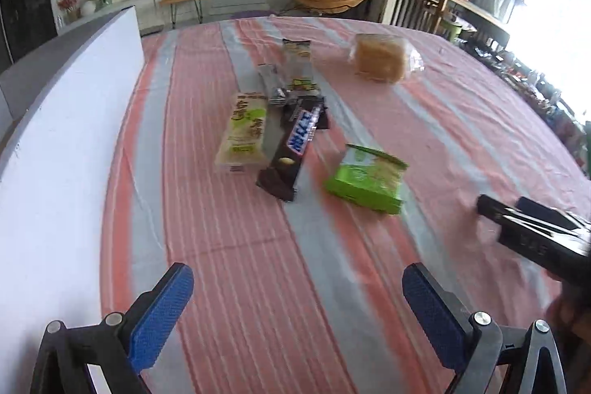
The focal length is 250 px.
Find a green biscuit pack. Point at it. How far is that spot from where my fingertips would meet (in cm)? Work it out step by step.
Where the fingertips would meet: pixel (295, 258), depth ~ 13.1 cm
Green biscuit pack: pixel (369, 176), depth ~ 18.5 cm
Ahead = object depth - fingertip depth = 18.5 - 13.1 = 5.4 cm
Right of the fingertips ~ 5.6 cm
Down from the fingertips ~ -4.7 cm
Distance = sqrt(ahead**2 + right**2 + down**2) = sqrt(5.4**2 + 5.6**2 + (-4.7)**2) = 9.1 cm
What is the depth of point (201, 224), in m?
0.16
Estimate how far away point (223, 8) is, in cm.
198.3
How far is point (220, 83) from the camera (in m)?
0.27
